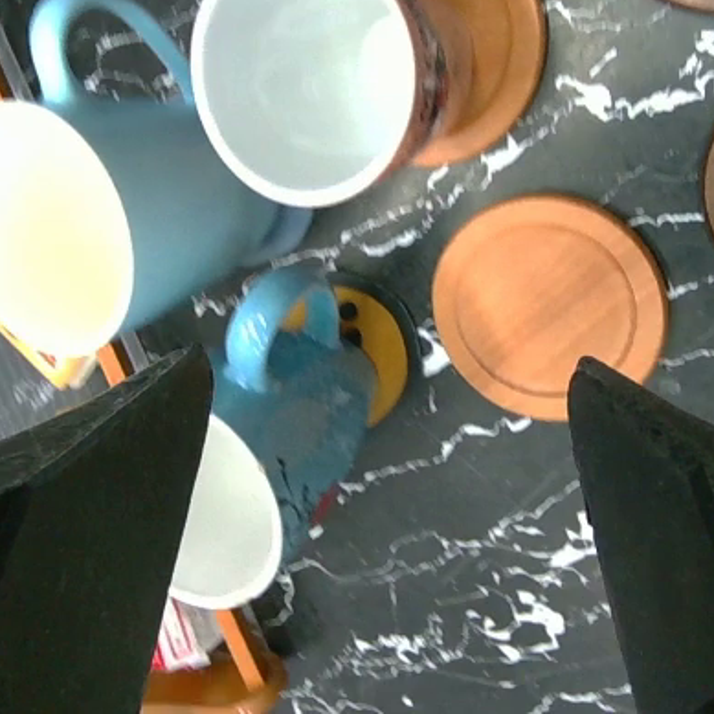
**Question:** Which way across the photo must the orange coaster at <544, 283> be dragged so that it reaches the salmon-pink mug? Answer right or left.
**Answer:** Left.

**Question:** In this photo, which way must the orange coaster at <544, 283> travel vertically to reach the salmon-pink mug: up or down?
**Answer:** Up.

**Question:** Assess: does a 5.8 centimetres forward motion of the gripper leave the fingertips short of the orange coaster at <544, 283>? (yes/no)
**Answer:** Yes.

